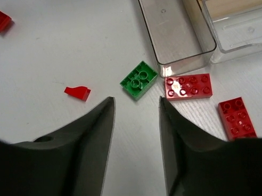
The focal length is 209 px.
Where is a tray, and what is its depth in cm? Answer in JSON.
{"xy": [204, 44], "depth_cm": 30.4}
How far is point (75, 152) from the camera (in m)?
0.07
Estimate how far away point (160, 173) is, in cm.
27.7
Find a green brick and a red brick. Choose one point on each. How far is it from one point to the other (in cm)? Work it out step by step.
Green brick: pixel (140, 79), depth ≈ 30.1 cm
Red brick: pixel (187, 86), depth ≈ 29.0 cm
Offset across the image ≈ 6.7 cm
Depth offset = 30.1 − 29.0 = 1.1 cm
Total distance = √(offset across the image² + depth offset²) = √(6.7² + 1.1²) = 6.8 cm
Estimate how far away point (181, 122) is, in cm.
9.9
